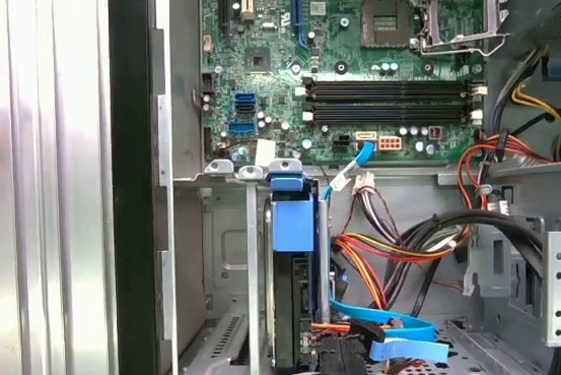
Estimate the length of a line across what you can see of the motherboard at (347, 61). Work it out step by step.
Physical size ≈ 24.3 cm
Edge pixels: (202, 61), (483, 61)
Apparent size = 483 - 202 = 281 px
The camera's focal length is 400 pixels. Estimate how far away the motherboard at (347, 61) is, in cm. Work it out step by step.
Distance = focal length × physical size / apparent size = 400 × 24.3 / 281 = 34.6 cm
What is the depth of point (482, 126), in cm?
35.1
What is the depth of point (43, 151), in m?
0.36
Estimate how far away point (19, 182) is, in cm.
35.8
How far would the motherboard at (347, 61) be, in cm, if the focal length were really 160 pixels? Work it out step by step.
Distance = focal length × physical size / apparent size = 160 × 24.3 / 281 = 13.8 cm
